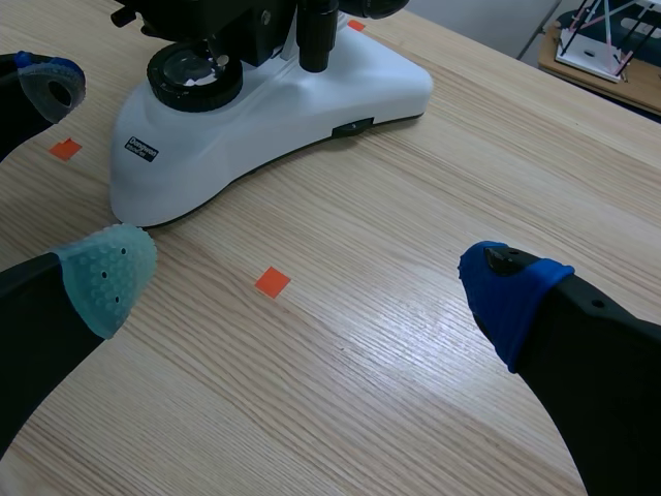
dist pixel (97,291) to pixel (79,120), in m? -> 0.338 m
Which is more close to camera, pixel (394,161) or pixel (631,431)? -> pixel (631,431)
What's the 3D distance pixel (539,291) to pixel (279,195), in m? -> 0.273 m
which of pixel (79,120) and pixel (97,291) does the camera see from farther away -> pixel (79,120)
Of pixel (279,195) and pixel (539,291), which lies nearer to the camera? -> pixel (539,291)
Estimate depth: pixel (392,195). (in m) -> 0.349 m
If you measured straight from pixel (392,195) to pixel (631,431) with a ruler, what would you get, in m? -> 0.293 m
